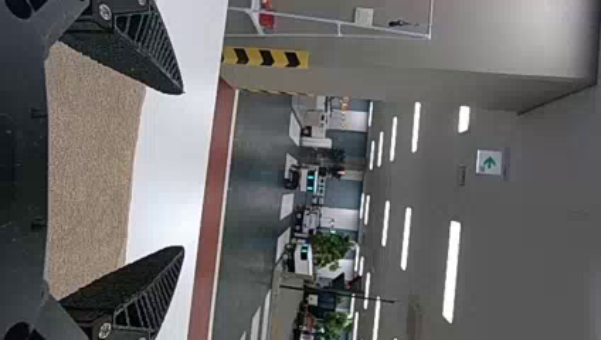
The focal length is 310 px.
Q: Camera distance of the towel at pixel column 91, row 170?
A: 12 inches
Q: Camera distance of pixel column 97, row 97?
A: 12 inches
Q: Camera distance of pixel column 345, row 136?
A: 454 inches
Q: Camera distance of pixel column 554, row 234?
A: 87 inches
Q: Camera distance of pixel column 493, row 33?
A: 81 inches
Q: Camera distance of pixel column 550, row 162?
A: 92 inches
